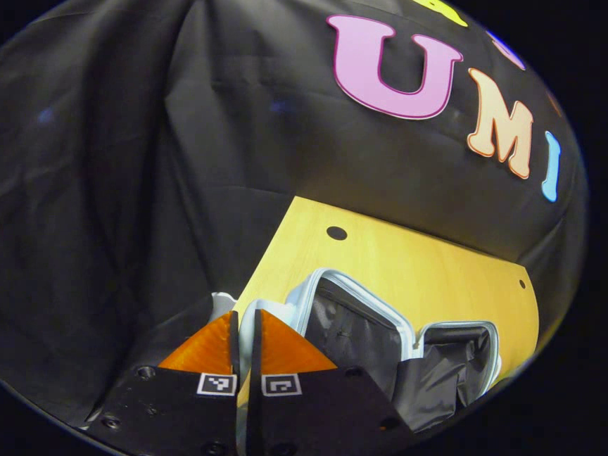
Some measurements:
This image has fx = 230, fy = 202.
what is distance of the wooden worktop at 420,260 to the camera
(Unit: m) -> 0.506 m
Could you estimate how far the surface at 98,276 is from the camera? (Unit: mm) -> 347 mm
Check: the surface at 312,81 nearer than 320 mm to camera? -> No
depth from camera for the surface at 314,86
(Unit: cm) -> 42.9 cm
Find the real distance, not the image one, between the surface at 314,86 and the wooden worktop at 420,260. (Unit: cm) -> 52.5 cm
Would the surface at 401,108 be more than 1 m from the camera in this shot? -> No
